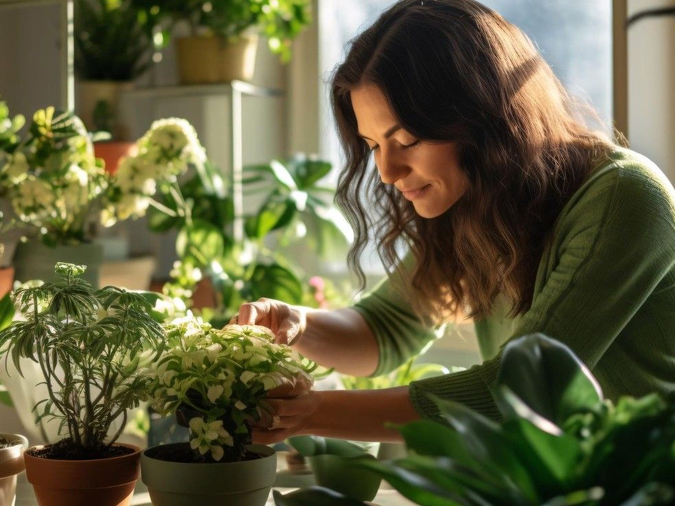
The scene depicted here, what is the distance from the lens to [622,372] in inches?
55.0

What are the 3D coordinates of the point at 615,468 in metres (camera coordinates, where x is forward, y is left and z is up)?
(0.73, -0.21, -0.16)

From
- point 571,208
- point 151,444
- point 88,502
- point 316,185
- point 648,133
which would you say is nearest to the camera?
point 88,502

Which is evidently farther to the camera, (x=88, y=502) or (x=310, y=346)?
(x=310, y=346)

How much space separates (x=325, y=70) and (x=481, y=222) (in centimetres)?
121

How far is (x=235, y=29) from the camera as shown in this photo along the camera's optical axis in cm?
228

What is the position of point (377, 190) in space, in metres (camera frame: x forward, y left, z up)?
(1.76, -0.07, 0.12)

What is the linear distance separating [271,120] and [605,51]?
2.99ft

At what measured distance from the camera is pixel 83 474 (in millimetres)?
1174

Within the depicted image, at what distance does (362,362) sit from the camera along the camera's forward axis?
1.79 metres

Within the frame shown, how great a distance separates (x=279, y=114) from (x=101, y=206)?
34.3 inches

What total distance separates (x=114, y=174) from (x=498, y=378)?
134cm

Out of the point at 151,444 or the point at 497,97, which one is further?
the point at 151,444

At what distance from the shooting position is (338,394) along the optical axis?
4.33 ft

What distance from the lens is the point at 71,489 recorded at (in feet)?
3.86

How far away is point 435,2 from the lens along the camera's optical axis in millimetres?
1481

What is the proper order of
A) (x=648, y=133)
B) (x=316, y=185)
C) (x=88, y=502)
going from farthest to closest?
(x=316, y=185) > (x=648, y=133) > (x=88, y=502)

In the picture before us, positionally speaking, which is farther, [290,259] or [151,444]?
[290,259]

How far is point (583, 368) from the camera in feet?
2.78

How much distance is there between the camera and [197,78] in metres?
2.30

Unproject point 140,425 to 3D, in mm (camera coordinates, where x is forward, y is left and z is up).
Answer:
(2020, 413, -362)

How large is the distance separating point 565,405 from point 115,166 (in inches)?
63.7

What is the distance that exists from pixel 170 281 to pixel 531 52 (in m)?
1.21
